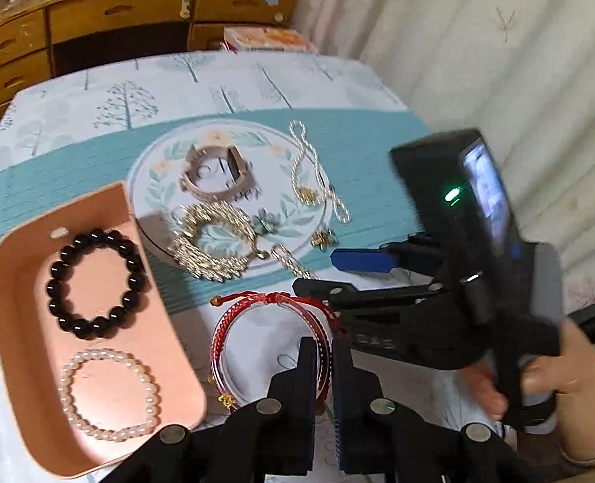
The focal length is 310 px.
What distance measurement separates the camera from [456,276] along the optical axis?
0.120 metres

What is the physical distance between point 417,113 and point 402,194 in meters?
0.282

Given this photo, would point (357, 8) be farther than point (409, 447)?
Yes

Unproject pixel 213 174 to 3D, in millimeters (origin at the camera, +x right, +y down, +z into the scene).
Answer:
(-83, -66, 293)

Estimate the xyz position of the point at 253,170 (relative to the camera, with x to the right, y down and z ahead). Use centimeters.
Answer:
(-4.5, -7.2, 30.7)

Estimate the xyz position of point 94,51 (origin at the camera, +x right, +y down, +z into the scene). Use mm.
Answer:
(-686, -652, 720)

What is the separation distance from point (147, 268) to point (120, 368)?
0.075 meters

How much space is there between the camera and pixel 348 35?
73.4cm

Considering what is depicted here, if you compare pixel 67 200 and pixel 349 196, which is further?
pixel 349 196

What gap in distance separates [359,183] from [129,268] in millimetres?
249

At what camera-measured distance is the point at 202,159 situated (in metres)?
0.297

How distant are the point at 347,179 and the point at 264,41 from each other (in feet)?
2.178

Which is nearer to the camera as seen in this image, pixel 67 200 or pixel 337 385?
pixel 337 385

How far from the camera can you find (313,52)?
773 mm

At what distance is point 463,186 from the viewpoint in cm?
10.6

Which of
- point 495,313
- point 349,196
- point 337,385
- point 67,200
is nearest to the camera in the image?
point 337,385

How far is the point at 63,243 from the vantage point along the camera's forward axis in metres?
0.201

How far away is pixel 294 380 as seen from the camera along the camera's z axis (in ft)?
0.297

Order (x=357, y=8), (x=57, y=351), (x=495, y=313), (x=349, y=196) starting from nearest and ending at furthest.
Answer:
(x=495, y=313)
(x=57, y=351)
(x=349, y=196)
(x=357, y=8)

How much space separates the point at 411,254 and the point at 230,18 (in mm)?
1035

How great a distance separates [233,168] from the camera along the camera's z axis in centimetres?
28.8

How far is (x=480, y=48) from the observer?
37.5cm

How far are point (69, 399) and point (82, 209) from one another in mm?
140
